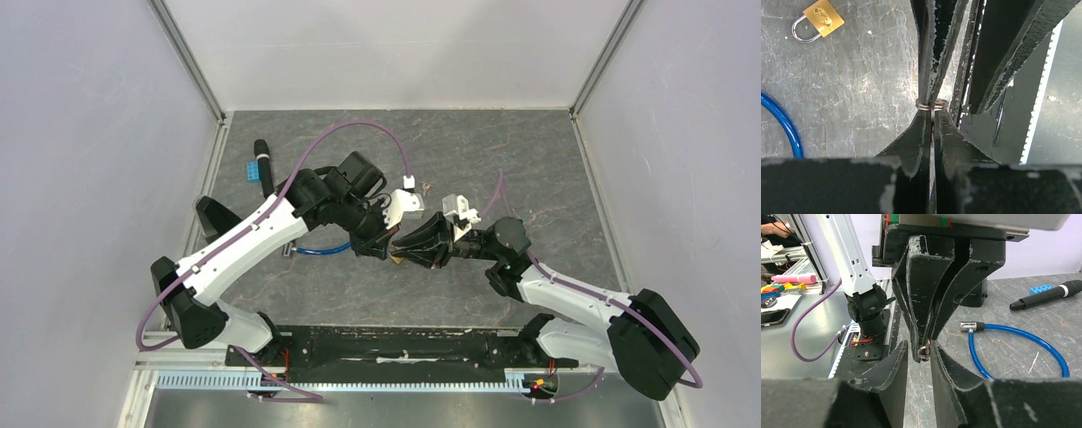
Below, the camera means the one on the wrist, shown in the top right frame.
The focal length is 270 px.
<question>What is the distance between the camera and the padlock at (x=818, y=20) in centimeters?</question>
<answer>Around 30.8 cm.</answer>
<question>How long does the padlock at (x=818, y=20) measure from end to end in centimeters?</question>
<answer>Around 6.0 cm.</answer>
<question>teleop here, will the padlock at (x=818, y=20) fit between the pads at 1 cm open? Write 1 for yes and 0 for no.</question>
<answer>0</answer>
